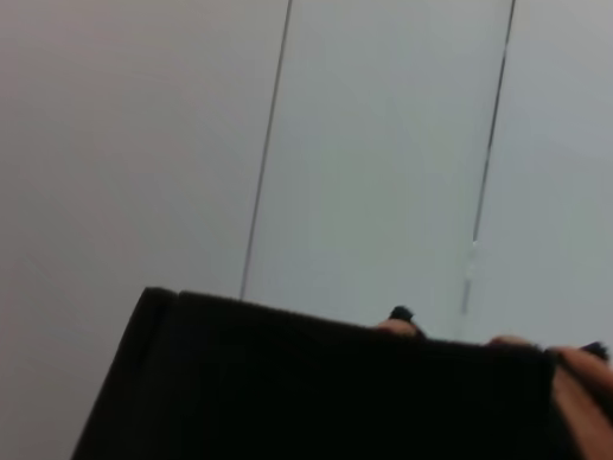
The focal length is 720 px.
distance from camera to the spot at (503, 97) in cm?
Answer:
87.6
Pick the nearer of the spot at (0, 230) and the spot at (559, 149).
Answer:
spot at (0, 230)
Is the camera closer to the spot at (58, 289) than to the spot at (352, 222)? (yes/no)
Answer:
Yes
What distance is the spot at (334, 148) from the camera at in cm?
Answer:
63.1
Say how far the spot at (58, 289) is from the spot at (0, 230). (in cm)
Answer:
5.0
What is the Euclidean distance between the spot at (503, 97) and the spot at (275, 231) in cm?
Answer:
43.0
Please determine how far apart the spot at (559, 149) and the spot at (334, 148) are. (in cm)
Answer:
34.8
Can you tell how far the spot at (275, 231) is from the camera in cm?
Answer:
57.6
